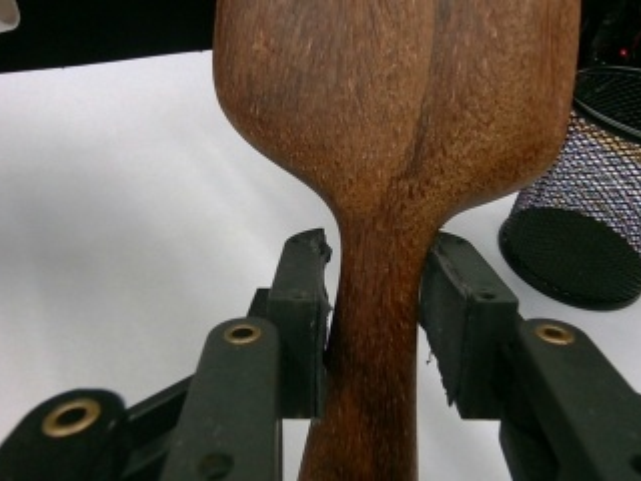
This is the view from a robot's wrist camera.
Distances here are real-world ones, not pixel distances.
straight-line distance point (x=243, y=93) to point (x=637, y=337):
230mm
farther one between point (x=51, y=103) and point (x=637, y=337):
point (x=51, y=103)
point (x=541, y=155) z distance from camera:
85mm
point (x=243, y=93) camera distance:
89mm
